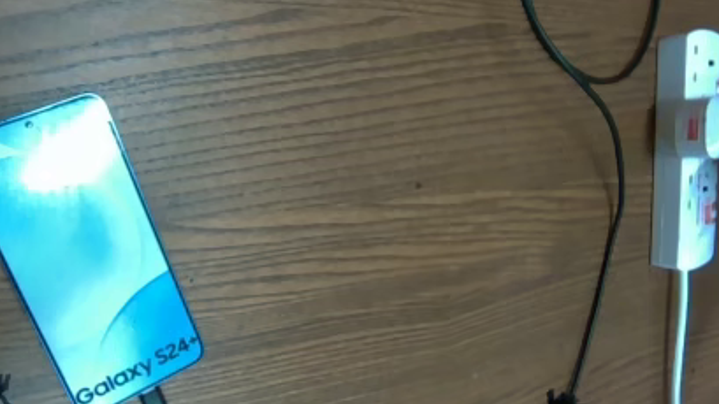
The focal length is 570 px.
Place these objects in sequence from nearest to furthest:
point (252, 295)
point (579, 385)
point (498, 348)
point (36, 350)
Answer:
point (36, 350)
point (252, 295)
point (498, 348)
point (579, 385)

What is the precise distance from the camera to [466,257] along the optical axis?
0.433 meters

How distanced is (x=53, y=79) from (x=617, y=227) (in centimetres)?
45.8

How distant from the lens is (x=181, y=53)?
0.998 feet

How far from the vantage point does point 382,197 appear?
0.386m

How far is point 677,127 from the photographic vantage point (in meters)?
0.518

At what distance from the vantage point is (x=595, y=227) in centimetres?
51.1

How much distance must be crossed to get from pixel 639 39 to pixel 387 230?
296 millimetres

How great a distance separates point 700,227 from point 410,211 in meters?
0.305

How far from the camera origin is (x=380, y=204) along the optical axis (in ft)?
1.264

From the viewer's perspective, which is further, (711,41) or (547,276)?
(711,41)

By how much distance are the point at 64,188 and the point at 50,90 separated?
50 mm

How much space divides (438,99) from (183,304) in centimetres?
22.1

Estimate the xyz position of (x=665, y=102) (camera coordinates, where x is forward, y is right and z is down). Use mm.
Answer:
(534, 261, -85)

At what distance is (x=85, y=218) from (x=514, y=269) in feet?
1.053

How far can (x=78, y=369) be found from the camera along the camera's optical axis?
0.910 feet

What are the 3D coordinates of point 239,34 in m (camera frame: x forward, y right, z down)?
(0.322, -0.068, -0.095)

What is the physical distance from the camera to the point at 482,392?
0.454 m

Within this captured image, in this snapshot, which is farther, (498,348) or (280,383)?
(498,348)

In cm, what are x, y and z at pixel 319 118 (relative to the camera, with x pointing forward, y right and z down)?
(35.4, -2.6, -5.1)

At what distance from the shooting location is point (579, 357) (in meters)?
0.515

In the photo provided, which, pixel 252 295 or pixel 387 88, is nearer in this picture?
pixel 252 295

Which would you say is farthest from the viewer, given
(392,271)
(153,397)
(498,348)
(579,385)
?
(579,385)
